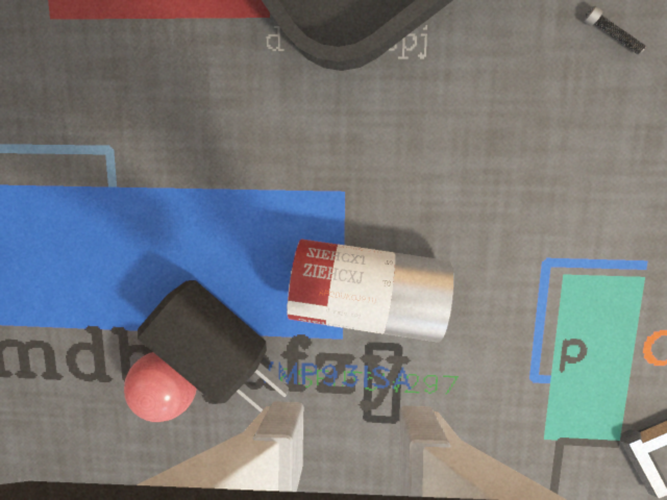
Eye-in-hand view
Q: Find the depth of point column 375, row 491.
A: roughly 23.3 cm
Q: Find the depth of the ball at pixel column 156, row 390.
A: roughly 19.8 cm
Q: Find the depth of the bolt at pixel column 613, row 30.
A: roughly 17.8 cm
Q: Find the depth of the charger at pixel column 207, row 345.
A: roughly 19.3 cm
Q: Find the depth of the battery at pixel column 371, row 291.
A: roughly 17.8 cm
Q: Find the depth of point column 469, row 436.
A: roughly 22.3 cm
